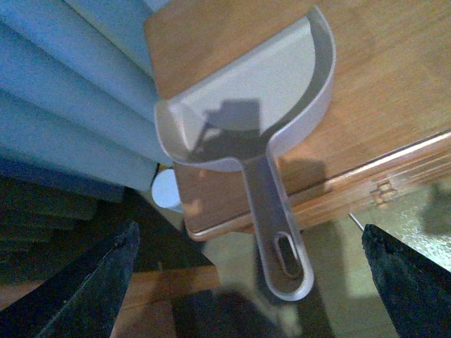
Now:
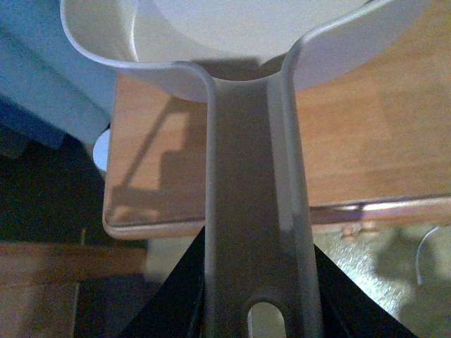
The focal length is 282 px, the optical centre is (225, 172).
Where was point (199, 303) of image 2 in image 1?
on the gripper
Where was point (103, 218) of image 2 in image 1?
[188, 231]
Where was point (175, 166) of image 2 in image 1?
[223, 184]
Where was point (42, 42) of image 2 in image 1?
[102, 126]
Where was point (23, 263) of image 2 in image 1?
[131, 288]
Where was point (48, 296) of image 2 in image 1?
[153, 313]
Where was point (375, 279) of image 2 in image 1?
[425, 241]
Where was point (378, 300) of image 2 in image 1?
[433, 259]
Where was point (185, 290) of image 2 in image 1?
on the gripper
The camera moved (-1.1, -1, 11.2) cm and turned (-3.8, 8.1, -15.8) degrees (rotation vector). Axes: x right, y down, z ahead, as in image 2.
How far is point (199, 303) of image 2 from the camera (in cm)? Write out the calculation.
In image 1: it moves with the camera, so can't triangulate
Estimated depth ≈ 6.6 cm
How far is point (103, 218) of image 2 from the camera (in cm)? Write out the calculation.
In image 1: (188, 231)
Lens distortion: small
Without the rotation = (188, 231) rotated by (3.8, -8.1, 15.8) degrees = (135, 195)
Shift in x = 135 - 103 = 32 px
Pixels from centre = 135 - 225 = -90 px
Depth = (focal length · move right - pixels from centre · move ahead) / shift = (282 · (-1.1) - (-90) · 11.2) / 32 = (-310.2 - (-1008)) / 32 = 697.8 / 32 = 21.8 cm
